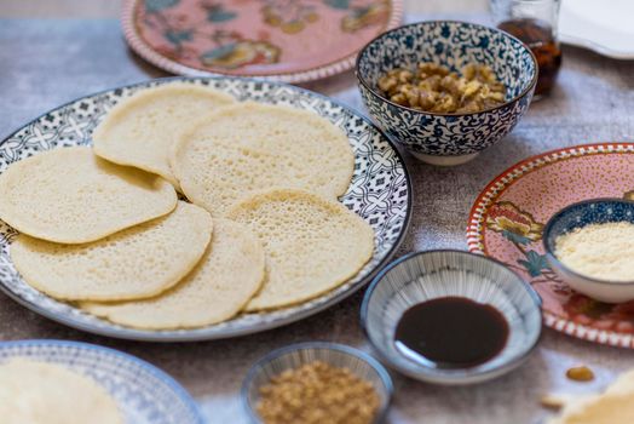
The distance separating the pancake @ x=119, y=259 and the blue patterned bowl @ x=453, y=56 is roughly 31.0 cm.
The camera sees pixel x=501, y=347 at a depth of 70.4 cm.
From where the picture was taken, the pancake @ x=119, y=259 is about 75.5 cm away.
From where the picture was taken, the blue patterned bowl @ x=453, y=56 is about 91.9 cm away.
